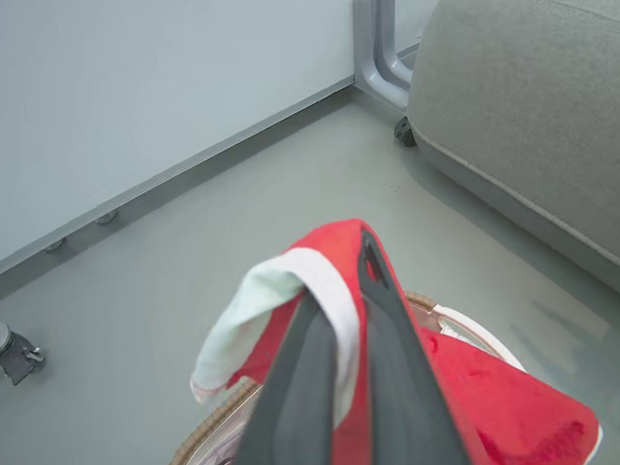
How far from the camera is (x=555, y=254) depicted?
0.485 metres

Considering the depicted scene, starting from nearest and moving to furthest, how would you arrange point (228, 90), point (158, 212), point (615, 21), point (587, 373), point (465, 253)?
point (615, 21), point (587, 373), point (465, 253), point (228, 90), point (158, 212)

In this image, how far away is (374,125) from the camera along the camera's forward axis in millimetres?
739

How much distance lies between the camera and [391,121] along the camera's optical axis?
741 mm

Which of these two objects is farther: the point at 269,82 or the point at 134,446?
the point at 269,82

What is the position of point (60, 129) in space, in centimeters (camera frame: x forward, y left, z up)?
(47.2, 34.8, 14.4)

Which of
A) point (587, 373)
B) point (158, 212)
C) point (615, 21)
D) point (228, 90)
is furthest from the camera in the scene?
point (158, 212)

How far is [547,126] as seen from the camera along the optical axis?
0.339m

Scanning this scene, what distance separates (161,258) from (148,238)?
0.061 m

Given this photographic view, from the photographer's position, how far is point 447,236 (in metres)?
0.542

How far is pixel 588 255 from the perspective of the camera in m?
0.382

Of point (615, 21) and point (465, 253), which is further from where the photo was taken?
point (465, 253)

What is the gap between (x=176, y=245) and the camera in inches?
23.99

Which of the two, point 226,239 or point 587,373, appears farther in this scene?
point 226,239

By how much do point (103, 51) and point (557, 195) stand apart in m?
0.619

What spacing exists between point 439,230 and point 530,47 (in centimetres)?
30.1

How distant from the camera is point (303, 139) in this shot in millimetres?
742

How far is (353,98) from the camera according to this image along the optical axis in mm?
812

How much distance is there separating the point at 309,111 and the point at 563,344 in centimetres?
70.2

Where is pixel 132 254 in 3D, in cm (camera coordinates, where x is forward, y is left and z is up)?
(61.1, 32.4, -4.1)

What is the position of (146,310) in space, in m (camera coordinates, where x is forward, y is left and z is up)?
(0.537, 0.265, -0.127)

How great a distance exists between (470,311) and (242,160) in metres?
0.547

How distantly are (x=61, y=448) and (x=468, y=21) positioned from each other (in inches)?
30.05
